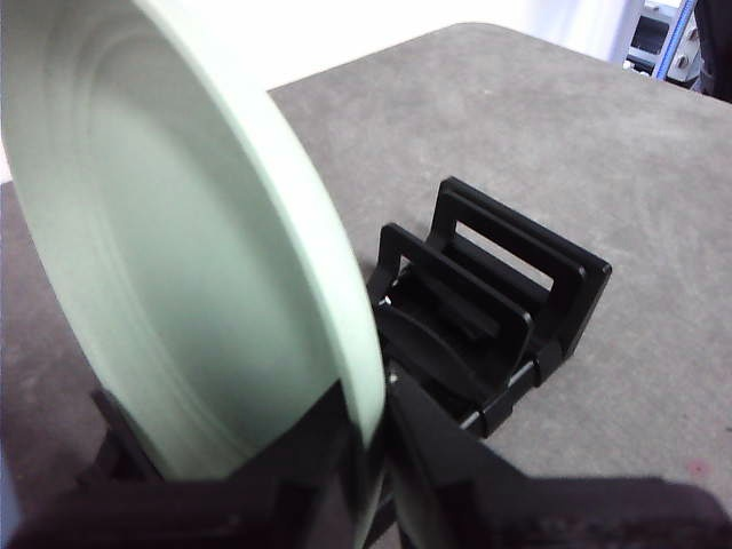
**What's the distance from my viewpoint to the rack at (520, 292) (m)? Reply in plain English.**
It's about 0.319 m away.

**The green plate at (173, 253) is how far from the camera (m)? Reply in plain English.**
About 0.173 m.

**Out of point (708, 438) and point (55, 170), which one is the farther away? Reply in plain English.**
Looks like point (708, 438).

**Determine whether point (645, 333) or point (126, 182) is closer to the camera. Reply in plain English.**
Should be point (126, 182).

